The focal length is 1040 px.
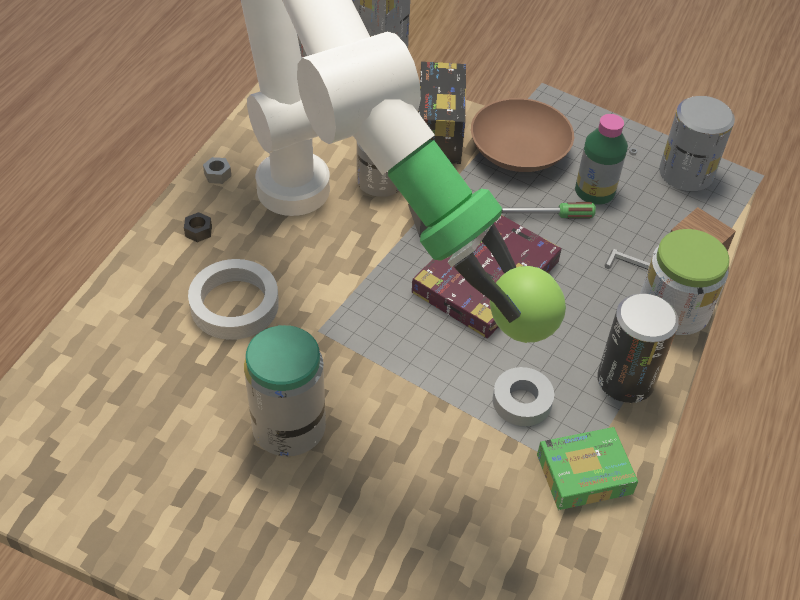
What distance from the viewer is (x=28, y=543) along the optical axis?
41.32 inches

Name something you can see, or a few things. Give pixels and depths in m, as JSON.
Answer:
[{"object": "nut", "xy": [214, 166], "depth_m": 1.397}, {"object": "screwdriver", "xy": [561, 210], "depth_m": 1.353}]

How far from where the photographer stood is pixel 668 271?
1183 mm

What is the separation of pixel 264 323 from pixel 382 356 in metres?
0.14

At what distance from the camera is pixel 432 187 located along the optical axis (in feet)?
2.82

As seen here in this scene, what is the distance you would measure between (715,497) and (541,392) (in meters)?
1.14

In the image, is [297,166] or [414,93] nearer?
[414,93]

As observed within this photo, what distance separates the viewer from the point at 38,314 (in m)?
2.39

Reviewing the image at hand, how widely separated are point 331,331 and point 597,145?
41.4 cm

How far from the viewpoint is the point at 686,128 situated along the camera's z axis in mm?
1333

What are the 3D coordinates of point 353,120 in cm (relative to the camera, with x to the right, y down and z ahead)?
(-3.8, -14.5, 84.6)

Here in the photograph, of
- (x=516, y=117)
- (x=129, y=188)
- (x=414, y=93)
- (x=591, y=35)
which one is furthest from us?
(x=591, y=35)

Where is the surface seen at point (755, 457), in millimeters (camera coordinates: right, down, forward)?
(754, 334, 2214)

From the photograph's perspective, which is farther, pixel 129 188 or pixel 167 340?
pixel 129 188

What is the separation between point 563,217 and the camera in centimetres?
135.9

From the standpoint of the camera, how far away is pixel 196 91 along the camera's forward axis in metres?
2.92

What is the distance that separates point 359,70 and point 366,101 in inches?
0.99

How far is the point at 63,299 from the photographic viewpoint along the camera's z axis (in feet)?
7.96
